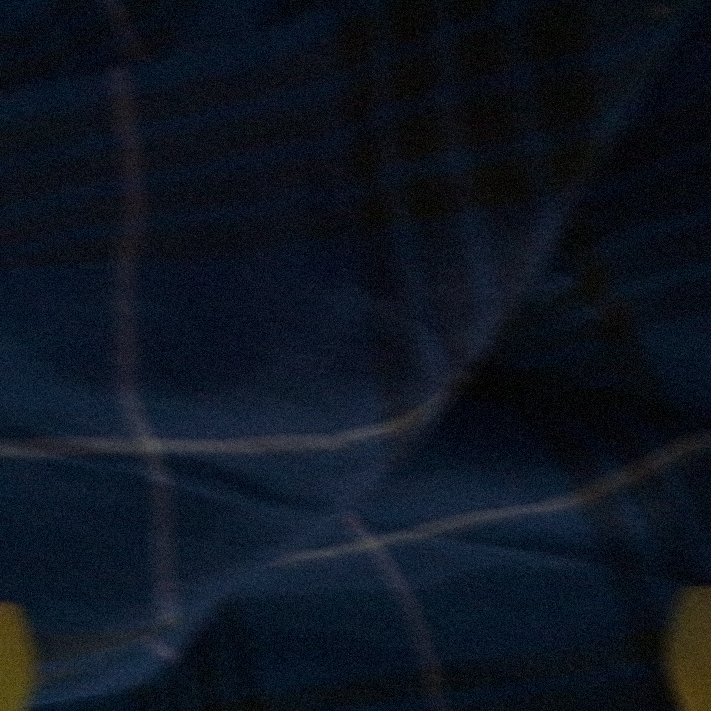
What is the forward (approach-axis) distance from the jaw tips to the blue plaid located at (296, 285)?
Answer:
4.8 centimetres
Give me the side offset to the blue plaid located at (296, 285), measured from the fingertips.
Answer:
0.9 centimetres to the left
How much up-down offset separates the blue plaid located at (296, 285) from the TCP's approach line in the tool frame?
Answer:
3.2 centimetres up
